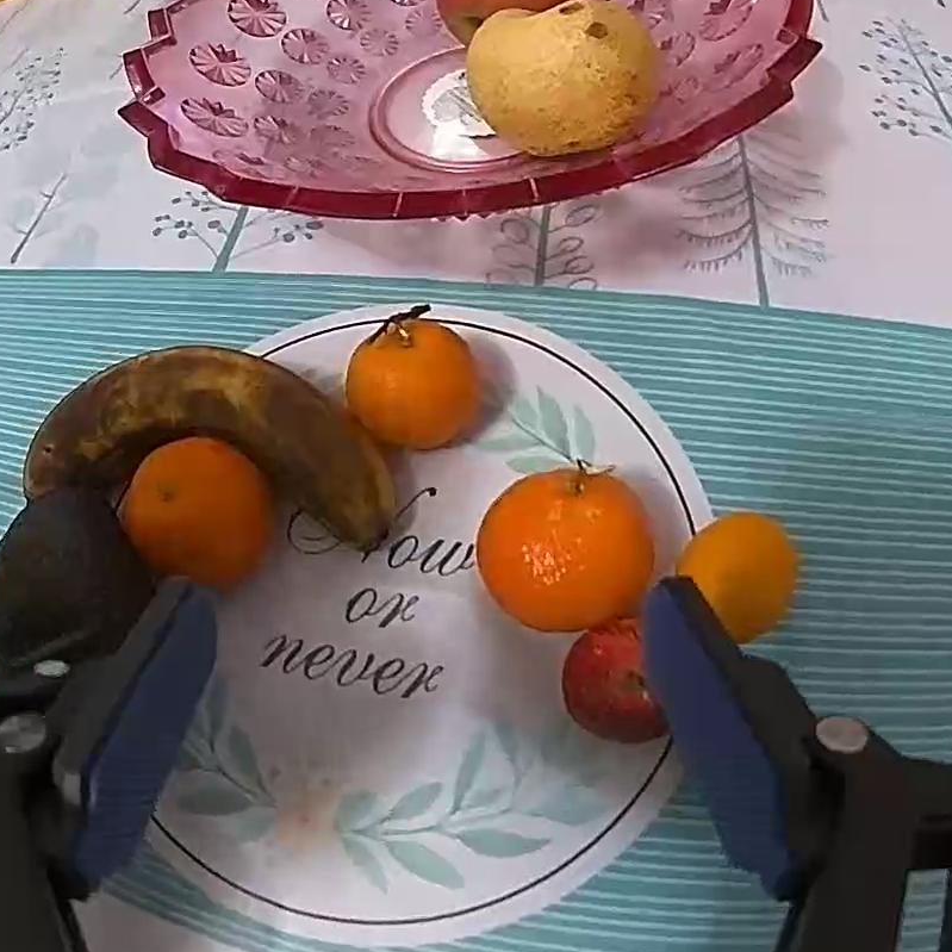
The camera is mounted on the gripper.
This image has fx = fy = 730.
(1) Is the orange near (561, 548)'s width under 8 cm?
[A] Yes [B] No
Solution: [A]
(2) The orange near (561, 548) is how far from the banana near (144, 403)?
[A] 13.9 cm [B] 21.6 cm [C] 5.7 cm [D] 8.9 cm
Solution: [A]
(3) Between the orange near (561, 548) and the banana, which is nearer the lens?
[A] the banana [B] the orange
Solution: [B]
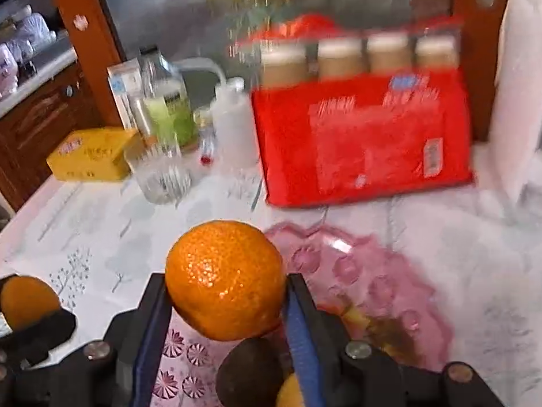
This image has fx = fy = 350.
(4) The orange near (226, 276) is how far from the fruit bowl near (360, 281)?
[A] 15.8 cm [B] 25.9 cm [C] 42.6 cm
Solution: [B]
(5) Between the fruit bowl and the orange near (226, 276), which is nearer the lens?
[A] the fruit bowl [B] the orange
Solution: [B]
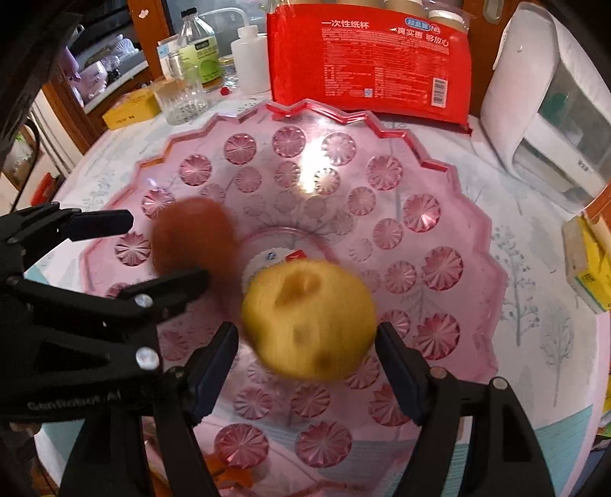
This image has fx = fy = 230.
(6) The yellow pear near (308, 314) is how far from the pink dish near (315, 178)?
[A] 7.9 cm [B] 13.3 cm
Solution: [B]
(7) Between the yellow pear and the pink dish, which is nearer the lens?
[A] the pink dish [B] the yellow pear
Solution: [B]
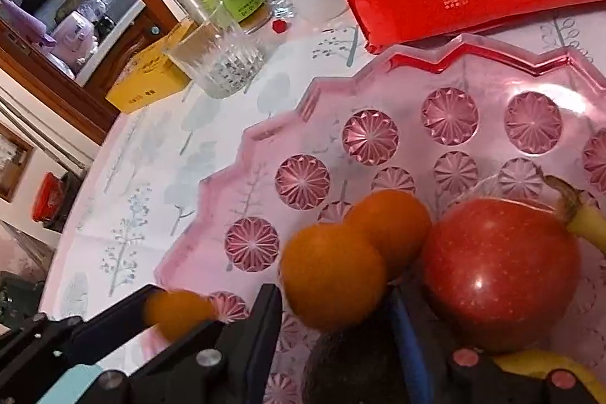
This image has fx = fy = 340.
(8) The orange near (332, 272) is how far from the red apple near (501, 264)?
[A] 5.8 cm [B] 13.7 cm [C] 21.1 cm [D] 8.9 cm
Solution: [A]
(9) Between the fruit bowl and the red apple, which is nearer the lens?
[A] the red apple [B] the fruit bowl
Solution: [A]
